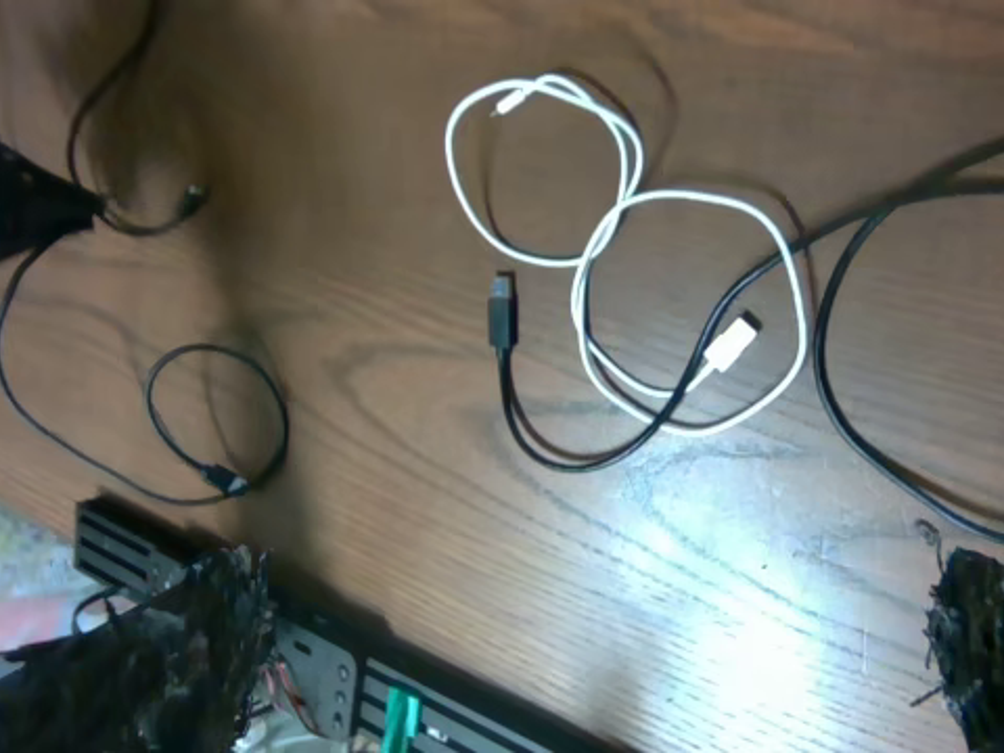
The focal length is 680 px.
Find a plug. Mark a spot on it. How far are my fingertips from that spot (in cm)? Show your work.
Where the fingertips would meet: at (577, 622), depth ≈ 9.5 cm
Plug: at (505, 323), depth ≈ 37.7 cm
Forward = object depth - fingertip depth = 37.7 - 9.5 = 28.2 cm
Right of the fingertips ≈ -4.1 cm
Down from the fingertips ≈ -6.2 cm
Total distance = sqrt(forward^2 + right^2 + down^2) = sqrt(28.2^2 + (-4.1)^2 + (-6.2)^2) = 29.2 cm
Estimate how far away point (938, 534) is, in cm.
30.7
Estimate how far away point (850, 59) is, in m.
0.30
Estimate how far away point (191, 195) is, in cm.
47.1
